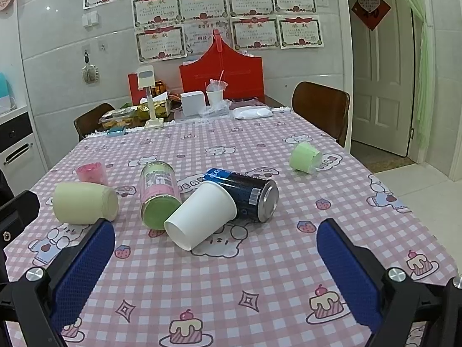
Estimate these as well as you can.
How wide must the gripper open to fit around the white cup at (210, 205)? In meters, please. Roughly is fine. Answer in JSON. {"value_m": 0.06}
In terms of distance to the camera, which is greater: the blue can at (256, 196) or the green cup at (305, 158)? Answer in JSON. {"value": "green cup"}
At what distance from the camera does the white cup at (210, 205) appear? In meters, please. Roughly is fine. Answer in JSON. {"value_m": 0.35}
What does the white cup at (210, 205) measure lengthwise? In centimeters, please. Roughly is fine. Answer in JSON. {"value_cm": 10}
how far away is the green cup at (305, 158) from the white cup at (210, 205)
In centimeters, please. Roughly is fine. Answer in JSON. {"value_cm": 23}
